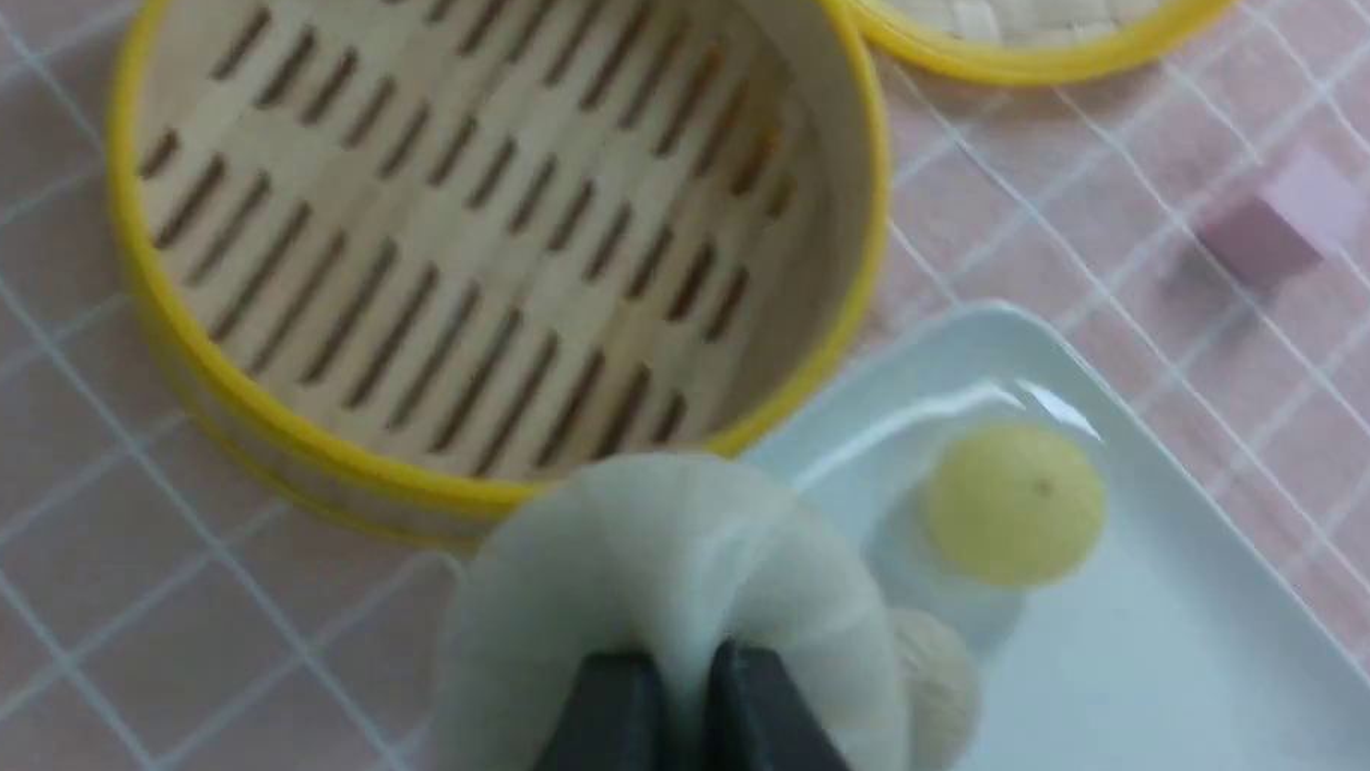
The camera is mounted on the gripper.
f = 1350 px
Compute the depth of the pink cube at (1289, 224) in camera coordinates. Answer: Approximately 47.8 cm
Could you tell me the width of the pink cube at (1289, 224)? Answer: Approximately 3.3 cm
